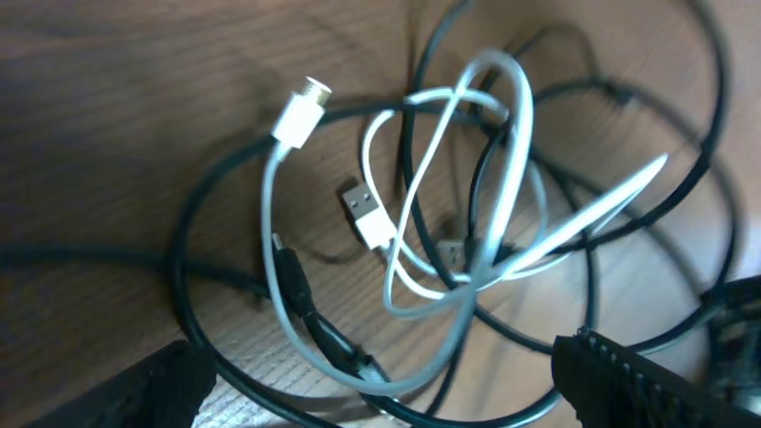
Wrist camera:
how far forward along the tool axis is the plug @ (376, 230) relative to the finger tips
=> Looks like 74 millimeters.
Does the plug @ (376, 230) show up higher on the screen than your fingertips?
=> Yes.
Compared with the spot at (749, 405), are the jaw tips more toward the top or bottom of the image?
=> The jaw tips are nearer the top of the image than the spot at (749, 405).
